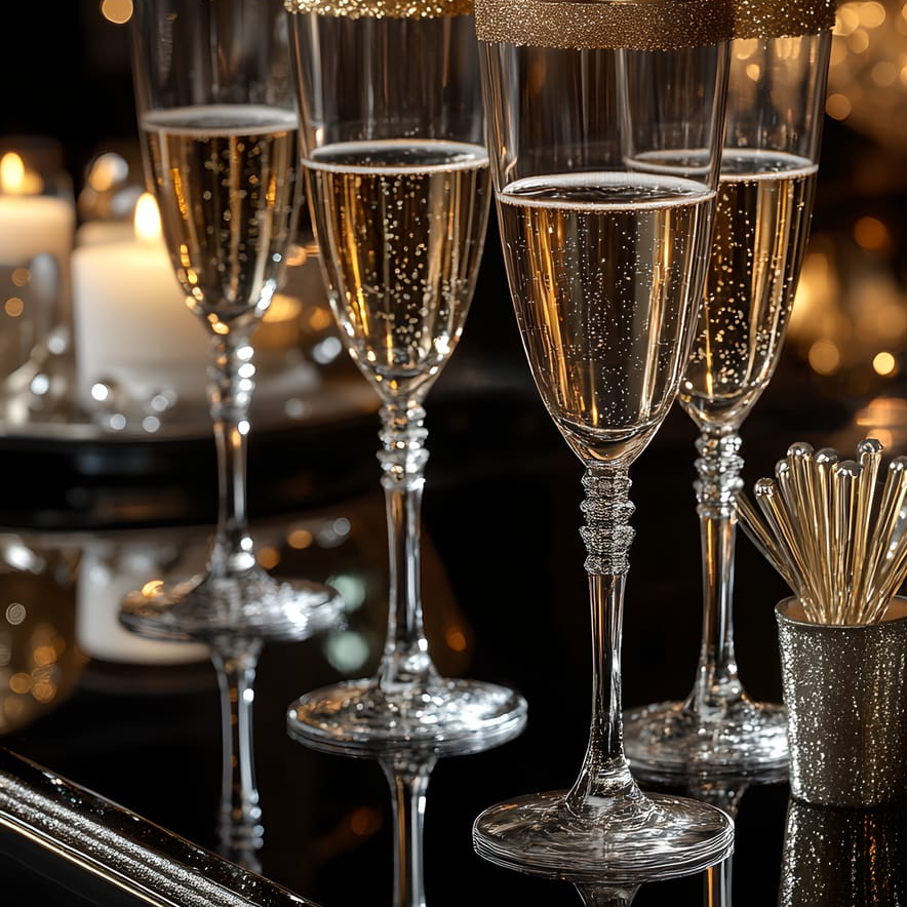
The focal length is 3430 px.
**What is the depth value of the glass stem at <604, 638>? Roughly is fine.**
around 86 cm

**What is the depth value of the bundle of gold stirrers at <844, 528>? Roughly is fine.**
around 87 cm

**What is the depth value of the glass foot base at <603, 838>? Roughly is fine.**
around 85 cm

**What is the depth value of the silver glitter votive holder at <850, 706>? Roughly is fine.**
around 86 cm

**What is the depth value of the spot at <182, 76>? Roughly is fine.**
around 106 cm

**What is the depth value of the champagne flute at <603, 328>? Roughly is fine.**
around 85 cm

